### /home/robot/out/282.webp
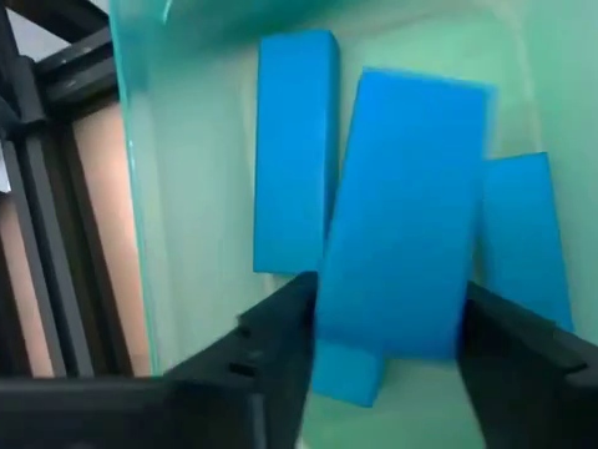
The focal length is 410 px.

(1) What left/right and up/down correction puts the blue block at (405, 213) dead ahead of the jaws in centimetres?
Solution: 0.2 cm right, 3.0 cm up.
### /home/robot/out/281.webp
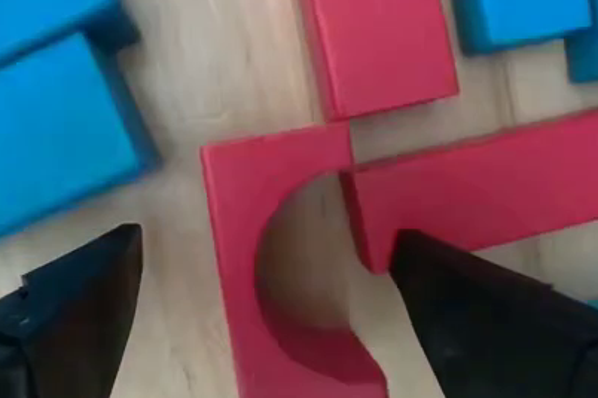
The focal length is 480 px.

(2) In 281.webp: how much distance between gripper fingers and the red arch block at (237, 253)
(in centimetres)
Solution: About 2.1 cm.
